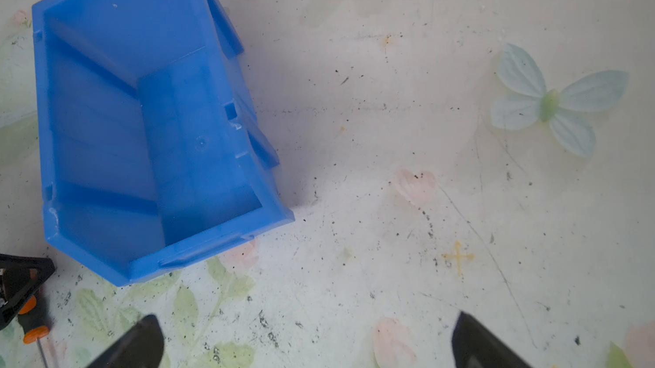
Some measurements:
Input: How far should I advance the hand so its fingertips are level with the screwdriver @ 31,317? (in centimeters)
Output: 14.0 cm.
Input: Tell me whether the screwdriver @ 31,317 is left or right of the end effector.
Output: Left.
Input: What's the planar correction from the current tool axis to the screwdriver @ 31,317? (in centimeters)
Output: 27.6 cm left / 17.8 cm down.
